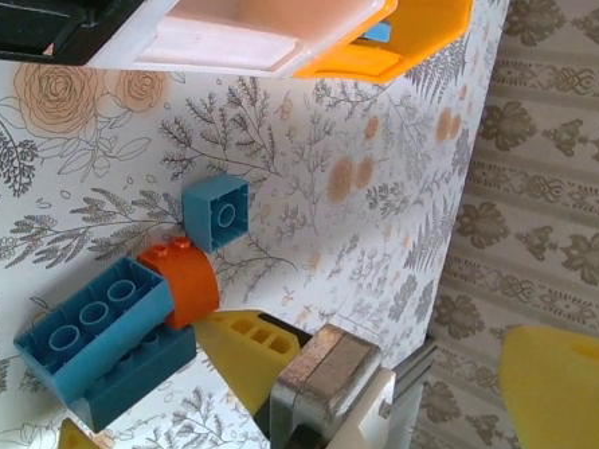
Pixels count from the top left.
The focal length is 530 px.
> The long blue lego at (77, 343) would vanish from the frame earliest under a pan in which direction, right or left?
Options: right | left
right
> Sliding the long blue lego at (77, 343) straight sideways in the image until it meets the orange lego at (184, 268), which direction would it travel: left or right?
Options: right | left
right
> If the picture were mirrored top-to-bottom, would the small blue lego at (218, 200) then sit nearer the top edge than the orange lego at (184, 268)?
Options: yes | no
no
